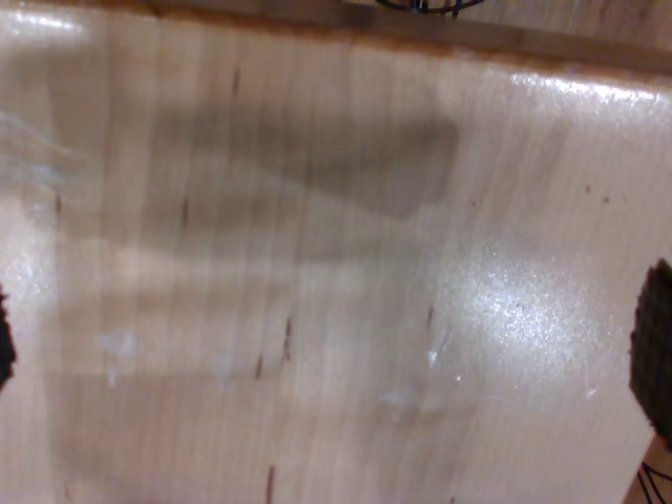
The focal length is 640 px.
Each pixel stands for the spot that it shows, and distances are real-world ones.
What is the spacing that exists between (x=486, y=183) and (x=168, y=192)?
0.055 m

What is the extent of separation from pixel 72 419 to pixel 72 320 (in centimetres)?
2.2

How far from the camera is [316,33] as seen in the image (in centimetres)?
9.6

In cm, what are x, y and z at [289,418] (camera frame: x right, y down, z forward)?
(-1.1, 3.4, 13.1)

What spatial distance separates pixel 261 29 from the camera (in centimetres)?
9.4

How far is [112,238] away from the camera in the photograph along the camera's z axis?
0.353 ft

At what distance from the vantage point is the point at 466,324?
127mm

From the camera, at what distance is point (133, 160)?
4.01 inches

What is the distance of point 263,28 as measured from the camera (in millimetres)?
94

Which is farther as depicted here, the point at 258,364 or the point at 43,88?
the point at 258,364

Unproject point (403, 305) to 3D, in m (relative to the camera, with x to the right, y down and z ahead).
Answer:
(0.012, 0.011, 0.122)

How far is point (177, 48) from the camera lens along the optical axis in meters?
0.094

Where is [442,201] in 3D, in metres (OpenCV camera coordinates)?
(0.018, -0.009, 0.113)

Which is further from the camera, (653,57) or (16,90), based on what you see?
(653,57)

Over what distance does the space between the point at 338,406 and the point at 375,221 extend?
42mm

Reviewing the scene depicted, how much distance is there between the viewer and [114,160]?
10.1 centimetres

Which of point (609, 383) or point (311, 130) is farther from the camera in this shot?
point (609, 383)

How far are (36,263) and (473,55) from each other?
0.260 ft

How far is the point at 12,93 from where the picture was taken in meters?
0.095

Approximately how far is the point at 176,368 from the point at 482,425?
0.216 ft
